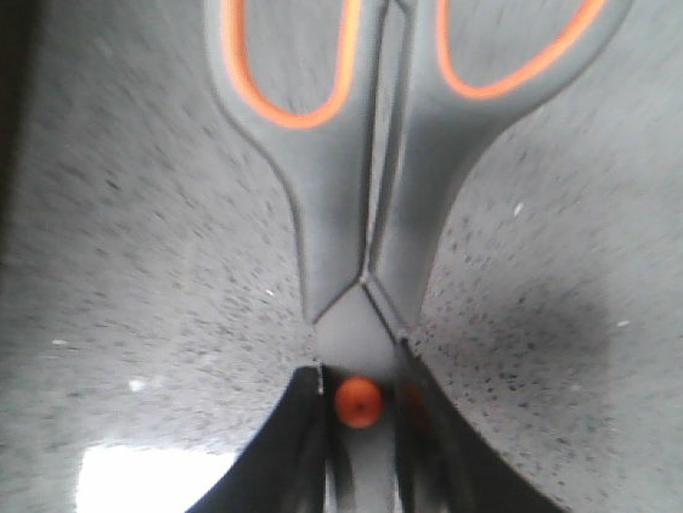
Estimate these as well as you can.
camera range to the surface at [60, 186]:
10.8 inches
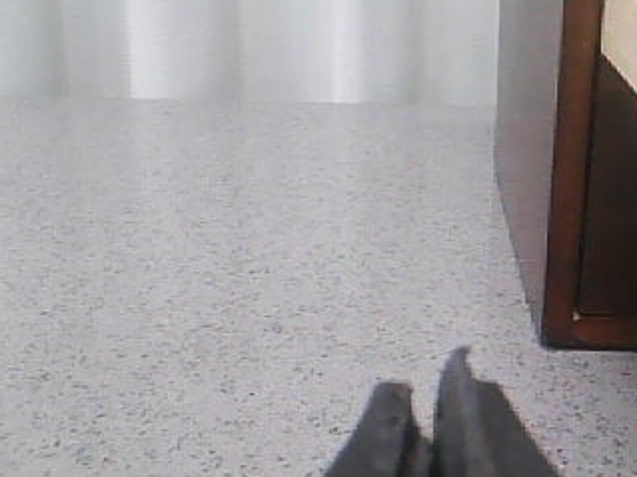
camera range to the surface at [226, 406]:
13.5 inches
